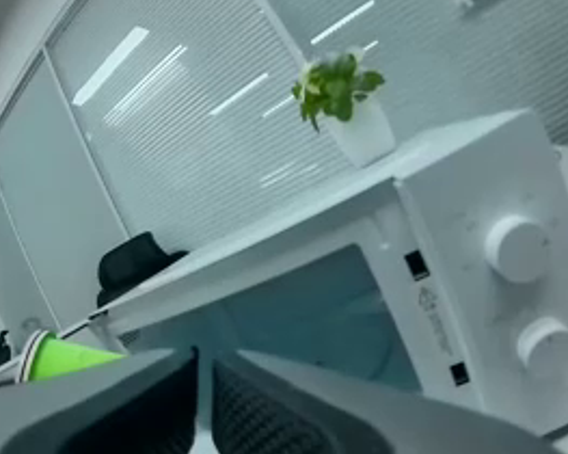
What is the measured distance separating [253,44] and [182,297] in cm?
101.0

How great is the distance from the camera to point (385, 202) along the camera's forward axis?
0.766ft

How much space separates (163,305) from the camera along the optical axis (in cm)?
30.1

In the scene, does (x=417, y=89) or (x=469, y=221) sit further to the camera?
(x=417, y=89)

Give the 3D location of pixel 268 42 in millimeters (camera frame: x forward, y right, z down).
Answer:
(1005, -32, -626)

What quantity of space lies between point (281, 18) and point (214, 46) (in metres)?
0.27

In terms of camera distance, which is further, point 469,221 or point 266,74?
point 266,74

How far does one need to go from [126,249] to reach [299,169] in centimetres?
78.9

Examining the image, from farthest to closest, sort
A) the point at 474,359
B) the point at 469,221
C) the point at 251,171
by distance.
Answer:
the point at 251,171 > the point at 474,359 > the point at 469,221

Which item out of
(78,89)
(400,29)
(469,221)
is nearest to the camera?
(469,221)

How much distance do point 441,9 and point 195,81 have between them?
2.880 ft

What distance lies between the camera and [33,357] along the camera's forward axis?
151mm

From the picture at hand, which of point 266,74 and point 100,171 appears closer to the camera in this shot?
point 266,74

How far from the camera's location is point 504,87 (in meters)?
0.87

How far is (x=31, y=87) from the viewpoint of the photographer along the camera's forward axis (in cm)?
138.0

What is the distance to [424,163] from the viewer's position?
0.20m

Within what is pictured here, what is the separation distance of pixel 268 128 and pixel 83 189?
3.396ft

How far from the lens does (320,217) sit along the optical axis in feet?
0.81

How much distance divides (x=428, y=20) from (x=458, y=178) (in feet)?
3.15

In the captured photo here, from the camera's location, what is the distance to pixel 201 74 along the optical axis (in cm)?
110.2

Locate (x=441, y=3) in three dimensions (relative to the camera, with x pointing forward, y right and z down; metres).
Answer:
(0.838, 0.510, -0.653)

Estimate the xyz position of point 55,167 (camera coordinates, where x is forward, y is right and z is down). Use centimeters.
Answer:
(146.2, -123.4, -30.6)

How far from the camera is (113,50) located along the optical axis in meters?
1.18
